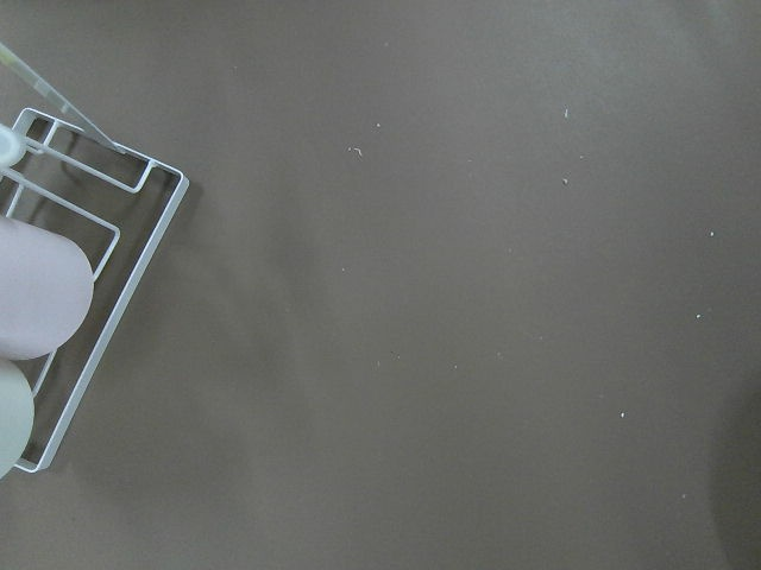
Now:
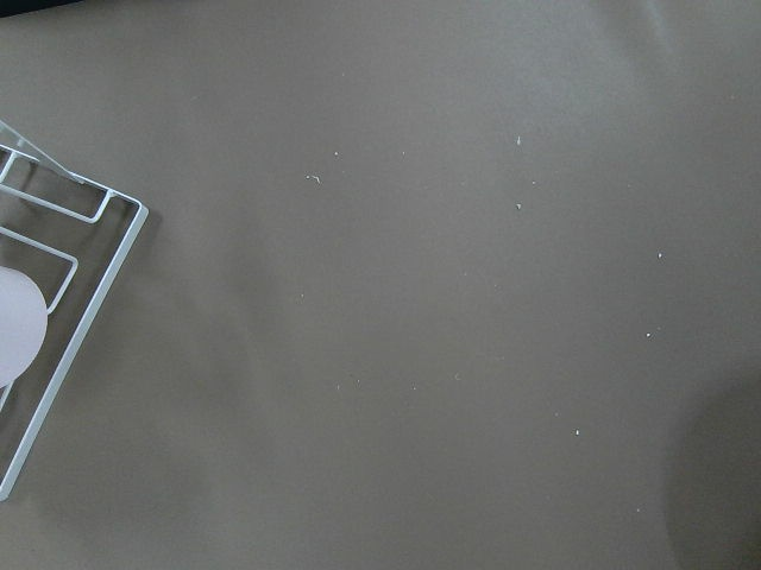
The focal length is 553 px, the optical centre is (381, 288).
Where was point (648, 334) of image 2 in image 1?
[698, 315]
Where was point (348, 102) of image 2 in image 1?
[391, 73]
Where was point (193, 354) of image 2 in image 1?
[233, 326]
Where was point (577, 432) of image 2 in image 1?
[622, 415]
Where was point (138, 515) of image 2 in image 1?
[178, 486]
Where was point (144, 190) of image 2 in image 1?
[185, 161]
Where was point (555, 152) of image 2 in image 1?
[605, 126]
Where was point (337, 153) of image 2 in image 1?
[379, 125]
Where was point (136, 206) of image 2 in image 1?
[177, 176]
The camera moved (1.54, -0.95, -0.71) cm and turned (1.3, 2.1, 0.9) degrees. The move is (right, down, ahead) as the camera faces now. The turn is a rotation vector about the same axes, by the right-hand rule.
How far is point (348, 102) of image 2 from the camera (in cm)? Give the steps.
In image 1: (391, 73)
Lens distortion: small
Corrected for the turn = (391, 73) rotated by (-1.3, -2.1, -0.9) degrees = (367, 87)
Disparity in x = 367 − 348 = 19 px
Pixels from centre = 367 − 381 = -14 px
Depth = (focal length × move right − pixels from centre × move ahead) ÷ disparity = (553 × 1.54 − (-14) × (-0.71)) ÷ 19 = (851.62 − 9.94) ÷ 19 = 841.68 ÷ 19 = 44.3 cm
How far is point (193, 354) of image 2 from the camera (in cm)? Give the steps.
In image 1: (233, 326)
Lens distortion: small
Corrected for the turn = (233, 326) rotated by (-1.3, -2.1, -0.9) degrees = (211, 342)
Disparity in x = 211 − 193 = 18 px
Pixels from centre = 211 − 381 = -170 px
Depth = (focal length × move right − pixels from centre × move ahead) ÷ disparity = (553 × 1.54 − (-170) × (-0.71)) ÷ 18 = (851.62 − 120.7) ÷ 18 = 730.92 ÷ 18 = 40.6 cm
